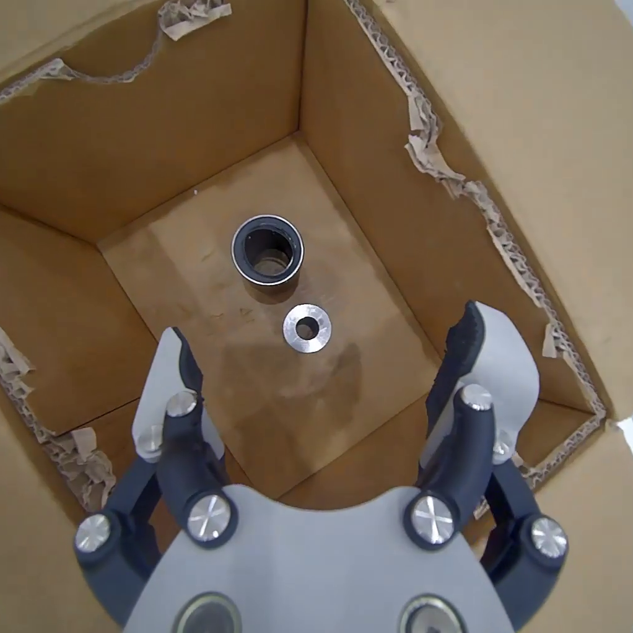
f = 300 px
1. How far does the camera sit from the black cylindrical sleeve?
approximately 24.0 cm
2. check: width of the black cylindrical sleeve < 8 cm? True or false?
true
